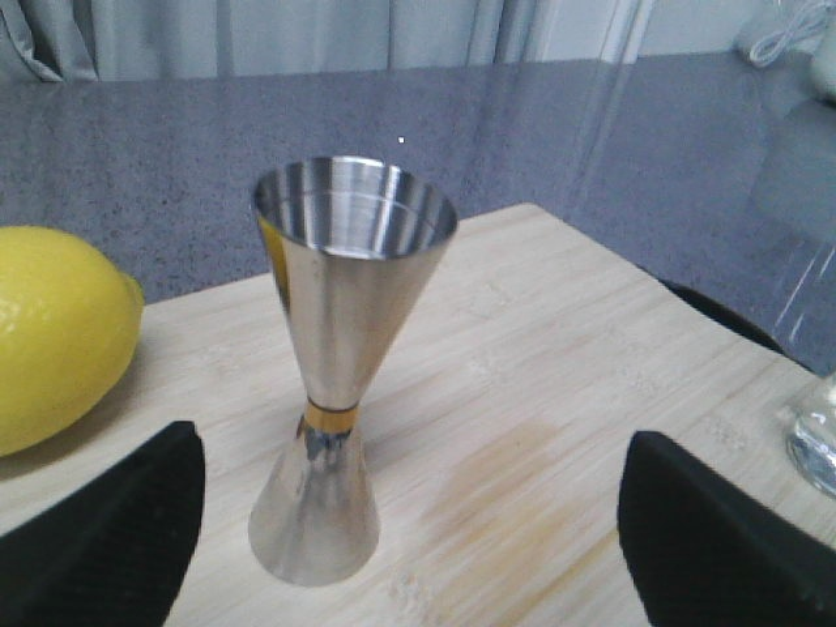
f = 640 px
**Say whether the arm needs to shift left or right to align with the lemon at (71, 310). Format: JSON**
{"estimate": "left"}

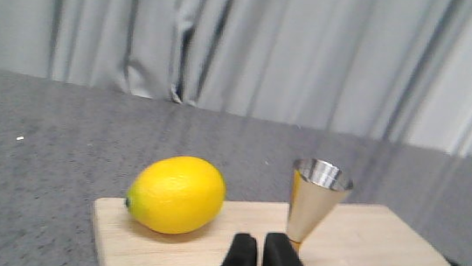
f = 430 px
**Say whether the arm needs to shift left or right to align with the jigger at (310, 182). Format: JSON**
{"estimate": "right"}

